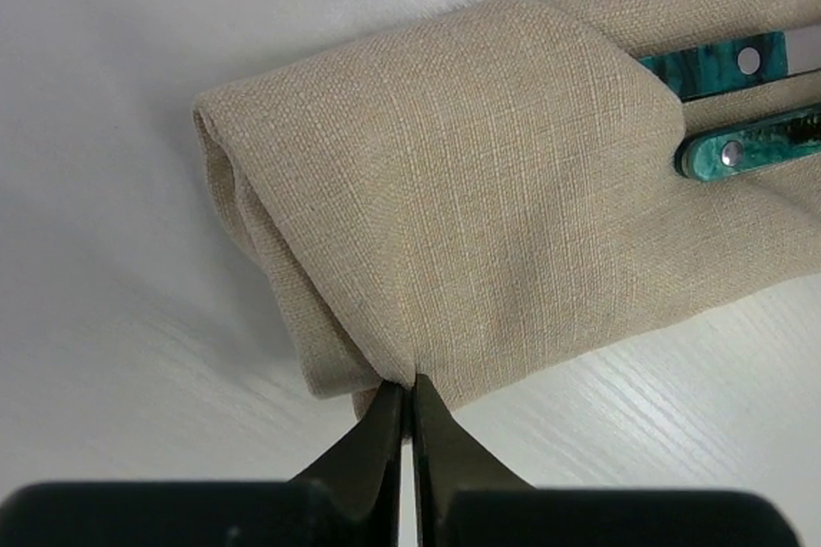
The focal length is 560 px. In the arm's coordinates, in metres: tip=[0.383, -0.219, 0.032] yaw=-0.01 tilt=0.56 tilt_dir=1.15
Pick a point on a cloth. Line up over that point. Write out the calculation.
Cloth: at (460, 204)
Where the gripper would land: (390, 363)
Offset right in the picture ≈ 0.015 m
Offset up in the picture ≈ 0.049 m
Picture right, in the arm's axes = (cos(yaw), sin(yaw)) = (cos(-0.01), sin(-0.01)) = (1.000, -0.010)
Picture up, in the arm's axes = (-sin(yaw), cos(yaw)) = (0.010, 1.000)
Move = offset right * picture right + offset up * picture up = 0.015 * (1.000, -0.010) + 0.049 * (0.010, 1.000) = (0.015, 0.049) m
New position = tip + move = (0.383, -0.219) + (0.015, 0.049) = (0.398, -0.170) m
Distance to move = sqrt(0.015^2 + 0.049^2) = 0.051 m
Lined up to begin with (within 0.02 m)? 0.051 >= 0.02, so no
